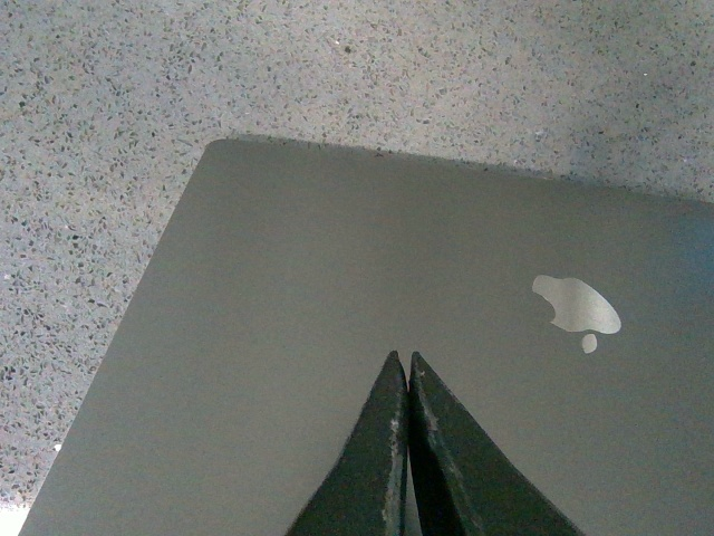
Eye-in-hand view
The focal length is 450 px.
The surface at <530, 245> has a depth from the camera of 238 millimetres.
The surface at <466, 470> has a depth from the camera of 64 millimetres.
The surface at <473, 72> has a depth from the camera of 257 millimetres.
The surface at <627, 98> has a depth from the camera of 271 millimetres.
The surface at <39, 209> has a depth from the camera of 215 millimetres.
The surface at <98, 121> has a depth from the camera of 223 millimetres.
